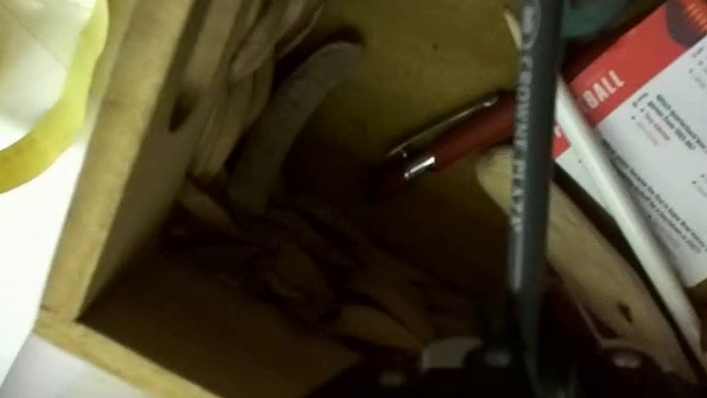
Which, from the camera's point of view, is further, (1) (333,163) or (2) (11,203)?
(2) (11,203)

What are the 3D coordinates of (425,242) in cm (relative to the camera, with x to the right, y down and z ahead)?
(2.6, 1.6, 26.8)

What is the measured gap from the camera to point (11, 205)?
0.964 ft

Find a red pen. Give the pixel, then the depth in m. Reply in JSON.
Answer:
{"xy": [460, 134], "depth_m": 0.245}

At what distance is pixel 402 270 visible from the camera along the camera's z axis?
26.7 centimetres

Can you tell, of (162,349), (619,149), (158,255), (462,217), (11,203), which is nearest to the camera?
(162,349)

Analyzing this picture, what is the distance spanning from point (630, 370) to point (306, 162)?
0.161 meters

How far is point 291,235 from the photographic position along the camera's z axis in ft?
0.799

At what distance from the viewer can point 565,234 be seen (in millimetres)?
243

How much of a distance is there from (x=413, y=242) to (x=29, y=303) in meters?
0.163

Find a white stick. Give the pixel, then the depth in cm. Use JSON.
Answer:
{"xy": [622, 194], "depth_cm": 23.8}

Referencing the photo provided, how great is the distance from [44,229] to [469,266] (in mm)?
167

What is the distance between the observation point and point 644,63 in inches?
8.85

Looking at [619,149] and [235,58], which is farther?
[619,149]

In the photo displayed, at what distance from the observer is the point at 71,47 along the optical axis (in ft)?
0.900

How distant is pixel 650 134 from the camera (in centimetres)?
23.5

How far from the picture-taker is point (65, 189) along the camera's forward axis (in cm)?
29.1

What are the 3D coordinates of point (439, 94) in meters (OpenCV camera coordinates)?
(0.029, -0.034, 0.248)

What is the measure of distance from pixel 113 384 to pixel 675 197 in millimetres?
241
